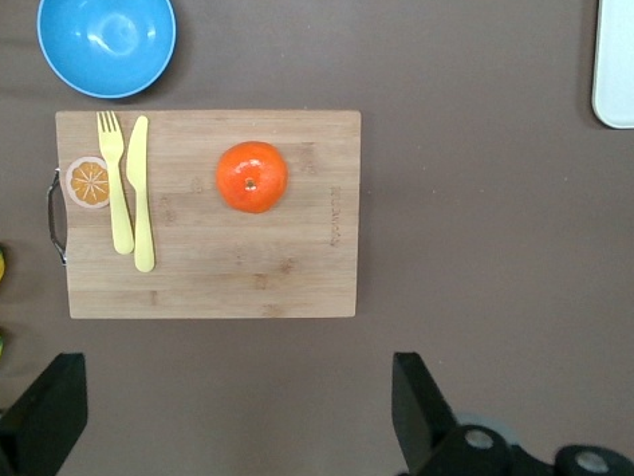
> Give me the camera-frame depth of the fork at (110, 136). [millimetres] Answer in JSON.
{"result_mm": 554}
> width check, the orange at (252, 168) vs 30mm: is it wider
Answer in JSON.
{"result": true}
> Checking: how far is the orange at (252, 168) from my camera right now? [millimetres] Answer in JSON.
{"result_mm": 511}
